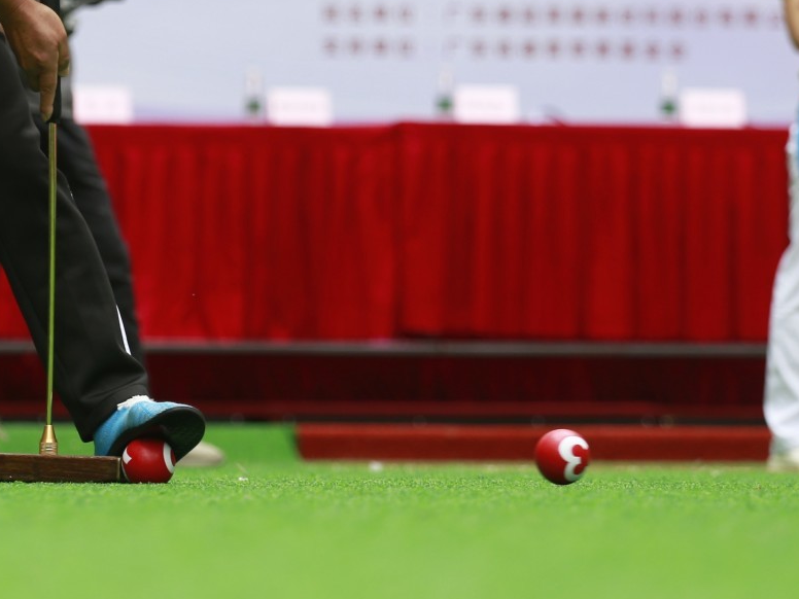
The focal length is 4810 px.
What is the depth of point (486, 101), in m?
17.281
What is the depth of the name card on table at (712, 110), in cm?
1751.6
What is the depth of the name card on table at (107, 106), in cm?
1673.4
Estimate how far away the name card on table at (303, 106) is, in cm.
1707.8
